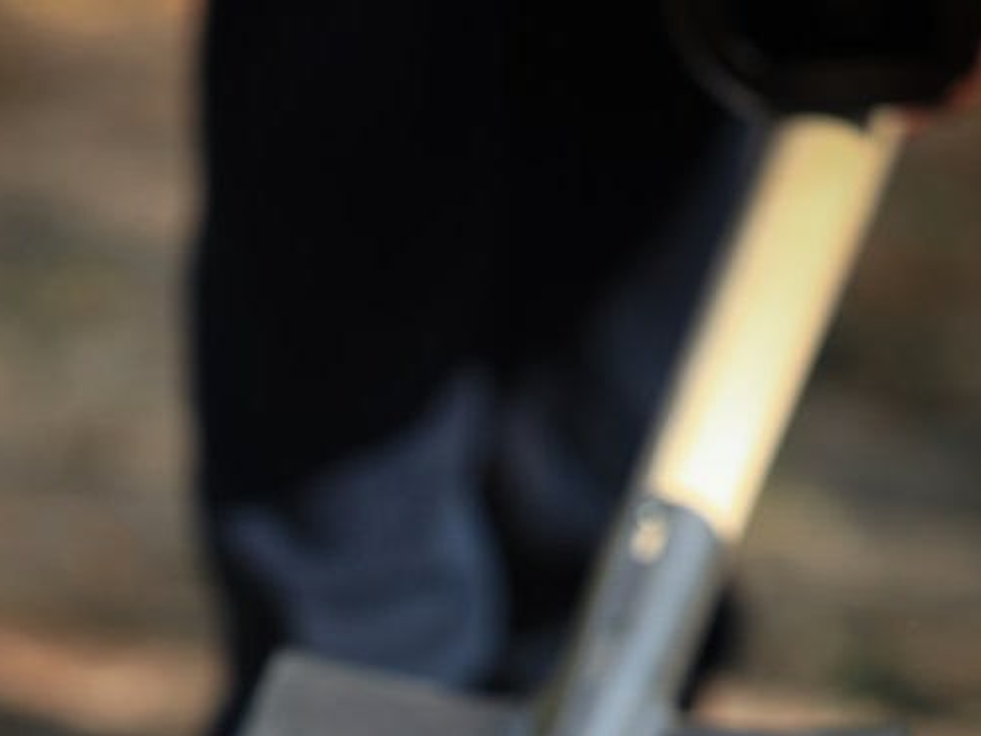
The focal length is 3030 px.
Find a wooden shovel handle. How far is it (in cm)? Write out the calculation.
Pixel: (768, 315)
Opposite edges: (693, 509), (843, 121)
Apparent size = √((843 - 693)² + (509 - 121)²) = 416 px
Real size ≈ 14.4 cm
Depth = focal length · real size / apparent size = 3030 · 14.4 / 416 = 104.9 cm
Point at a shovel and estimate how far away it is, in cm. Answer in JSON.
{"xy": [618, 675], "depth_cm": 104.2}
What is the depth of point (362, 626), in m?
1.224
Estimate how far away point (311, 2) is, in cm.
109.1
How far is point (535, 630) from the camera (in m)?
1.356
